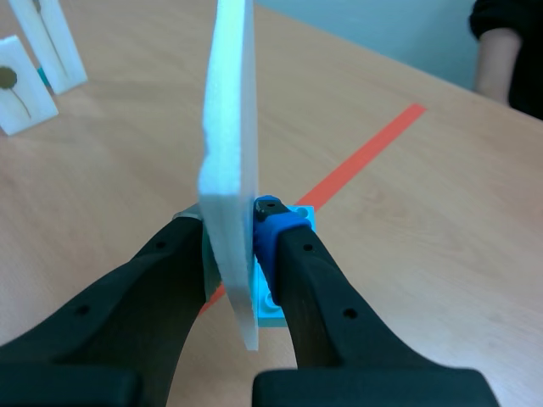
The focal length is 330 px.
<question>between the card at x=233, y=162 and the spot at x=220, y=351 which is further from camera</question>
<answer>The spot at x=220, y=351</answer>
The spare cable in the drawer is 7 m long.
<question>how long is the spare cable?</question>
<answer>7 m</answer>
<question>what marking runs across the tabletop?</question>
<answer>a straight red stripe</answer>
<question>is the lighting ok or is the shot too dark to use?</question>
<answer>bright enough, clearly visible</answer>
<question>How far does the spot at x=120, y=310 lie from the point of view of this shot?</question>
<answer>Roughly 0.065 meters</answer>
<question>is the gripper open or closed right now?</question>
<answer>closed on a white piece</answer>
